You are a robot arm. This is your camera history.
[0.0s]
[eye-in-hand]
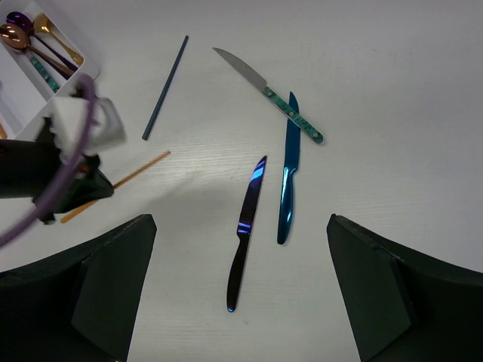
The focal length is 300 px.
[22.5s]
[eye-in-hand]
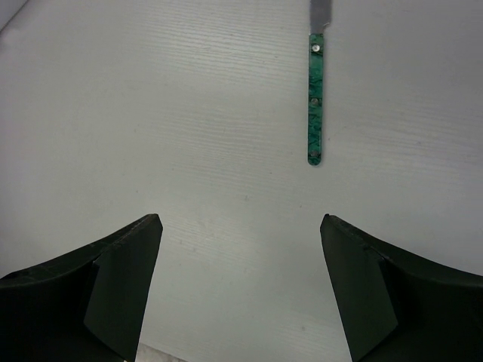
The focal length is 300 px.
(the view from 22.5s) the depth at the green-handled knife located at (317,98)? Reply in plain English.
Roughly 265 mm.

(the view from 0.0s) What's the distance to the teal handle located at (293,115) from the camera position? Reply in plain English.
It's 409 mm away.

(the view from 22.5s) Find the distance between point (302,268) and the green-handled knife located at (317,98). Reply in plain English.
Just about 163 mm.

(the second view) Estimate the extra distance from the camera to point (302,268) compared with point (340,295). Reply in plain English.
Depth difference is 177 mm.

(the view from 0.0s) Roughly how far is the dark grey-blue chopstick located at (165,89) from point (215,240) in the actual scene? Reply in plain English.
Somewhere around 254 mm.

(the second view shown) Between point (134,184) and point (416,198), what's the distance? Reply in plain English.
My estimate is 284 mm.

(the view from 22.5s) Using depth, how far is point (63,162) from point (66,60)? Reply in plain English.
Roughly 118 mm.

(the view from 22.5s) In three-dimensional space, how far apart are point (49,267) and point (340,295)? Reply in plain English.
~103 mm

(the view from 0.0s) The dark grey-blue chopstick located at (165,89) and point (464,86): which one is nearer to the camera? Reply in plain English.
Going with point (464,86).

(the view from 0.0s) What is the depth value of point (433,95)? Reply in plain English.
It's roughly 376 mm from the lens.

